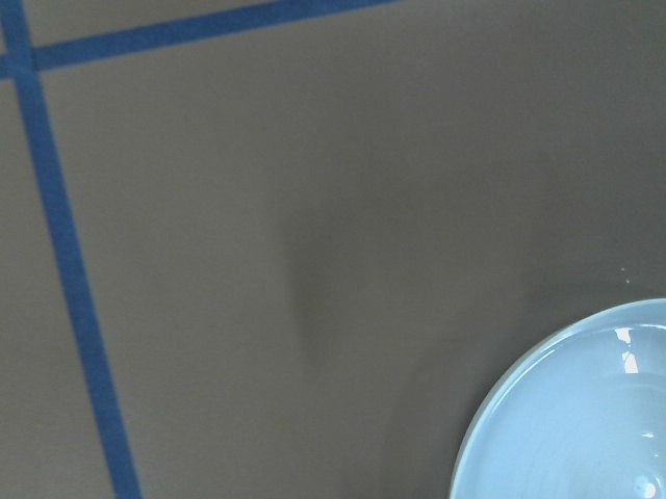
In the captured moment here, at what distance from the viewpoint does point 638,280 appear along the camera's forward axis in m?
0.22

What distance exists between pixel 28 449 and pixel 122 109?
14.0 centimetres

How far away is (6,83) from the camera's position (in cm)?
19.0

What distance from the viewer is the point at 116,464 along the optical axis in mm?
199

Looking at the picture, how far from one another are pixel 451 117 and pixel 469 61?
0.03m

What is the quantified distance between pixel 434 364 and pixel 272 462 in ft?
0.26

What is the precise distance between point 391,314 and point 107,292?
0.12 m

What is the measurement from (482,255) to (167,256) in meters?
0.13

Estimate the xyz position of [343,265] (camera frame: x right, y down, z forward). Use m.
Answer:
(0.005, 0.003, 0.206)

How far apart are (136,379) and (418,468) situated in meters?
0.12

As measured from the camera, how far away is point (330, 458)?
8.08 inches

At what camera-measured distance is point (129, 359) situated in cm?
19.5

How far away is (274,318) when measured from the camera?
0.20 m

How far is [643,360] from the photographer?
0.726 ft

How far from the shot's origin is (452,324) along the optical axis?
0.21 meters

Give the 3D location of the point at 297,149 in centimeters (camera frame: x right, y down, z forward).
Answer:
(-1.5, -4.6, 20.4)

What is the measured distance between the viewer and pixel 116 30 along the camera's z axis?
197mm

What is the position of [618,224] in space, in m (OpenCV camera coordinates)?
(0.129, -0.016, 0.221)
